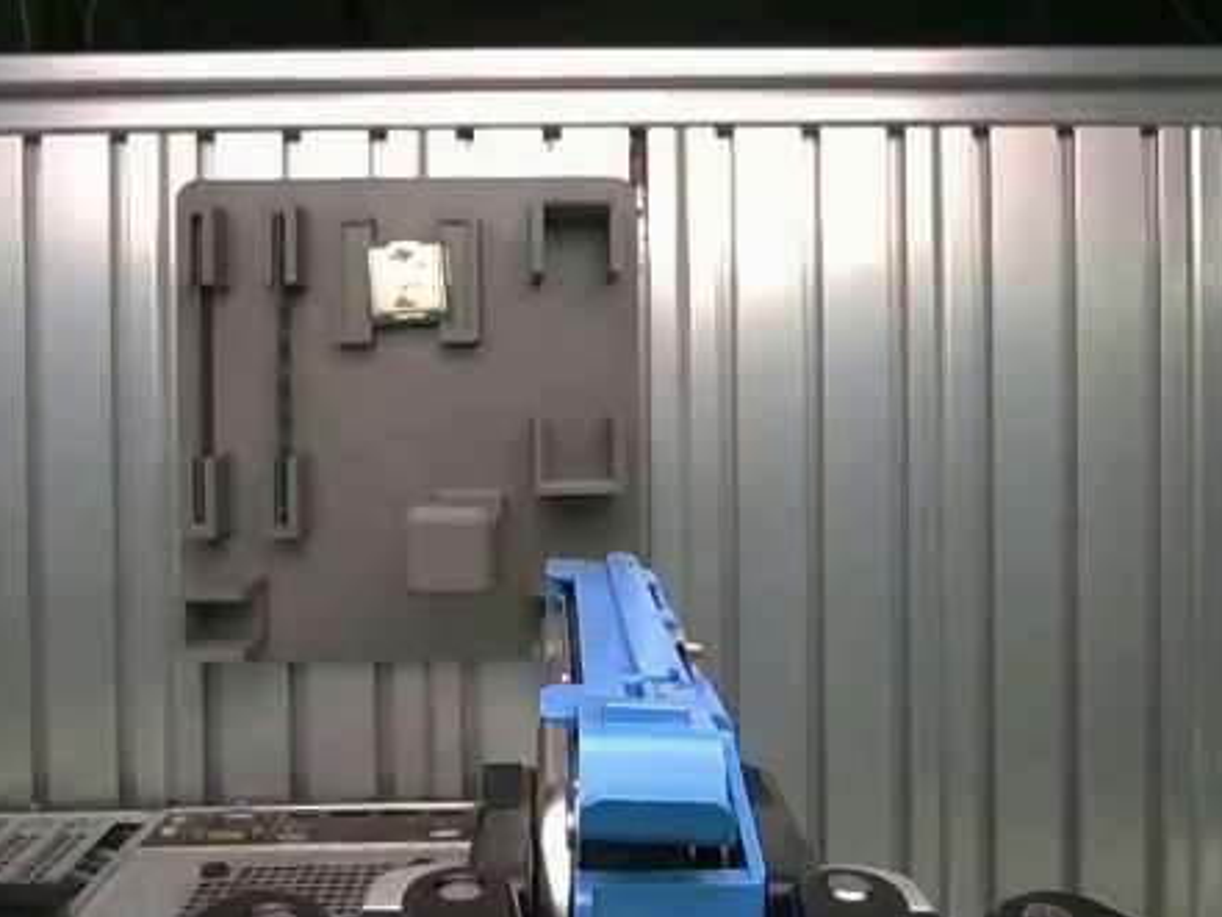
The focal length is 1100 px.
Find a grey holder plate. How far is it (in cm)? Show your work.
Position in the image: (411, 403)
Endpoints: (404, 178), (416, 660)
Apparent span = sqrt((416 - 404)**2 + (660 - 178)**2) = 482 px
Real span ~ 21.8 cm
Depth = focal length * real span / apparent span = 1100 * 21.8 / 482 = 49.8 cm
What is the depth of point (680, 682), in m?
0.16
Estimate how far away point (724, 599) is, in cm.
50.7
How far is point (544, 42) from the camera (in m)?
1.34
